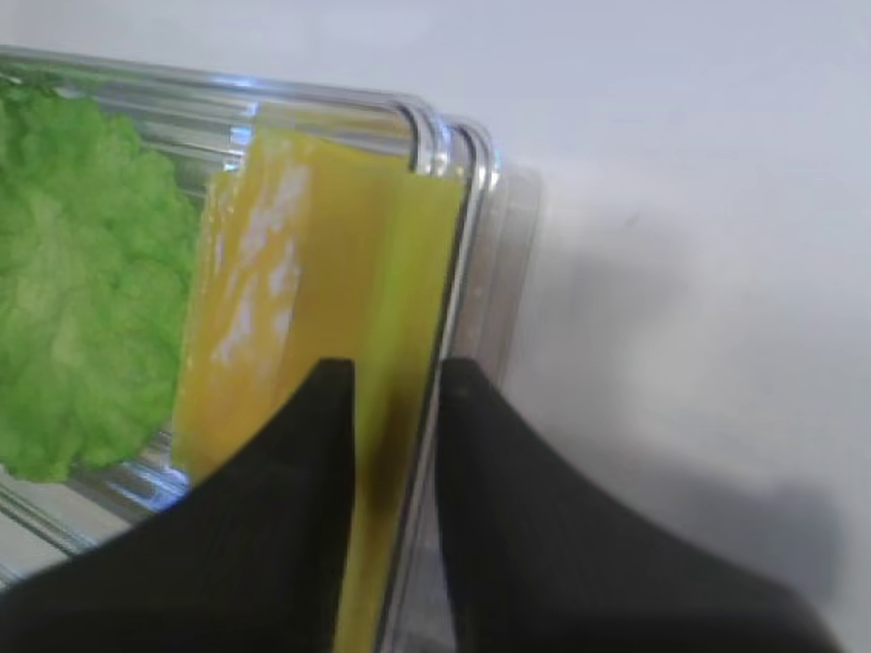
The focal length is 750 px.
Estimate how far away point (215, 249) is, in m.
0.199
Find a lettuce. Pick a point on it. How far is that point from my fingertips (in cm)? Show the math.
Where the fingertips would meet: pixel (396, 468), depth ≈ 11.9 cm
Lettuce: pixel (49, 226), depth ≈ 23.6 cm
Forward = object depth - fingertip depth = 23.6 - 11.9 = 11.7 cm
Right of the fingertips ≈ -10.9 cm
Down from the fingertips ≈ -4.4 cm
Total distance = √(forward² + right² + down²) = √(11.7² + (-10.9)² + (-4.4)²) = 16.6 cm
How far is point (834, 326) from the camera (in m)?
0.159
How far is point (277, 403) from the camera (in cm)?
18.0
